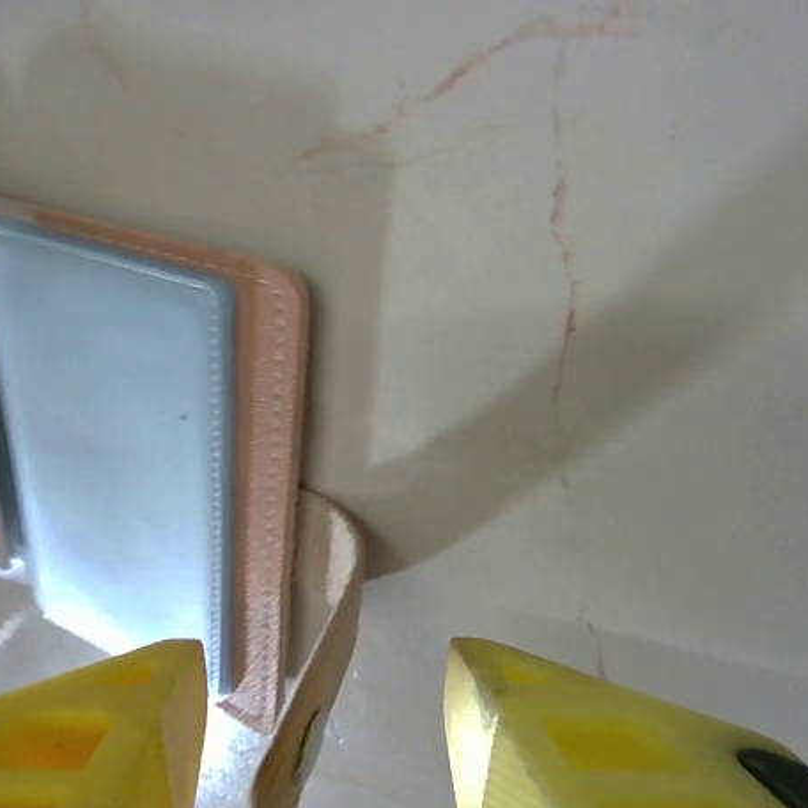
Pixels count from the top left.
Determine if the end effector, advanced 2 cm along its pointing direction, would still be short of the card holder at (117, 427).
[A] Yes [B] No
Answer:
[A] Yes
Sideways, where's the card holder at (117, 427) compared to the fingertips?
[A] right 4 cm [B] left 4 cm
Answer:
[B] left 4 cm
